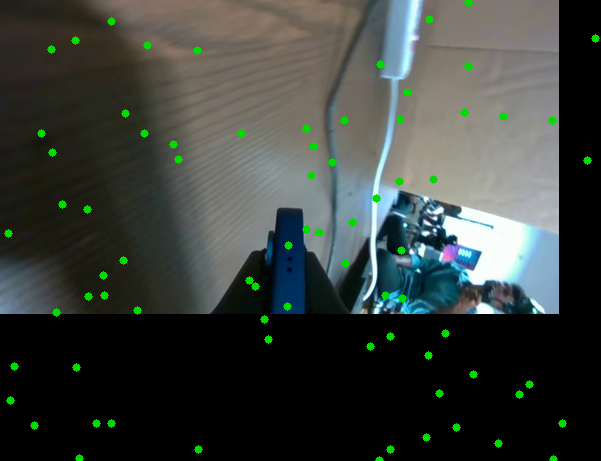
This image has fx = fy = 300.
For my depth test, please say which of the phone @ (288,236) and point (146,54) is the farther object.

Point (146,54), it's more distant.

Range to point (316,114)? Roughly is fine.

That's 24 cm.

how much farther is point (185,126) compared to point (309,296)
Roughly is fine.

Looks like 6 cm.

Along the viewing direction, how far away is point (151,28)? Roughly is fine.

Looks like 10 cm.

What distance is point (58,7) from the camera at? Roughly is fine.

Estimated at 8 cm.

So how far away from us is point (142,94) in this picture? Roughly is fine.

Close to 11 cm.

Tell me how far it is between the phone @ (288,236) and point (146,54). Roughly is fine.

Somewhere around 8 cm.

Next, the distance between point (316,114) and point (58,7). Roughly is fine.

Around 18 cm, point to point.

